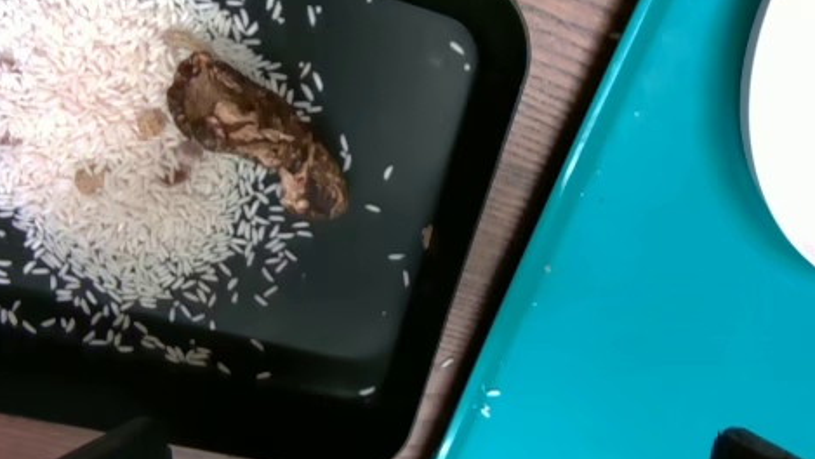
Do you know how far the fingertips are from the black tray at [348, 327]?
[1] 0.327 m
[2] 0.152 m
[2] 0.152 m
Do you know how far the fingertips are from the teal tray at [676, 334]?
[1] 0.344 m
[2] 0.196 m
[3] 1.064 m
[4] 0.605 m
[2] 0.196 m
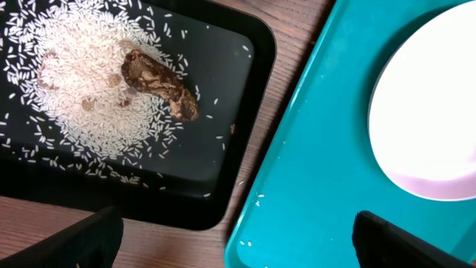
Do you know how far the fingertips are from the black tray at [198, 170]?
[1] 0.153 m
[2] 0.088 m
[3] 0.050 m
[1] 0.153 m
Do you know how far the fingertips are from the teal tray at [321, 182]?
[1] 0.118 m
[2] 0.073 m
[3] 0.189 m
[3] 0.189 m
